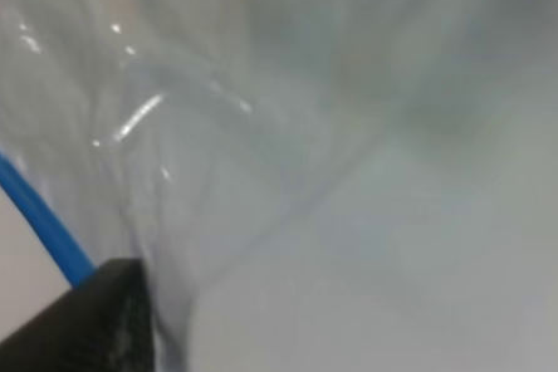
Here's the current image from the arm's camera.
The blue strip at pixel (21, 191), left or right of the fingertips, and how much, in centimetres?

10.3 cm to the left

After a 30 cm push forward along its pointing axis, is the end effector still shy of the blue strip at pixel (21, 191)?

No

